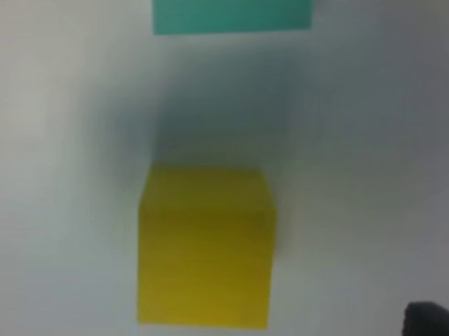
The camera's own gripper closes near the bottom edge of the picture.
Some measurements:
Left or right: where is the teal cube at [232, 3] relative to the jaws? Use a full sentence.
Relative to my fingers, the teal cube at [232, 3] is on my right.

Please estimate how far the yellow cube at [206, 246] lies ahead of the gripper tips along its pointing axis. Use a full sentence.
The approach depth from the fingertips to the yellow cube at [206, 246] is about 4.4 cm.

How far away along the pointing direction is the teal cube at [232, 3] from the gripper fingertips? Use a full sentence.
Counting only the direction the gripper points, the teal cube at [232, 3] is ahead of the jaw tips by 4.9 cm.

In the gripper's own frame, where vertically is the teal cube at [232, 3] compared with the gripper's line of pointing? Use a full sentence.
Relative to where the jaws point in the wrist view, the teal cube at [232, 3] is 6.5 cm up.

Lateral shift needed to align the end effector with the yellow cube at [206, 246]? Use a full sentence.
The side-to-side move that centers the gripper on the yellow cube at [206, 246] is 0.9 cm right.

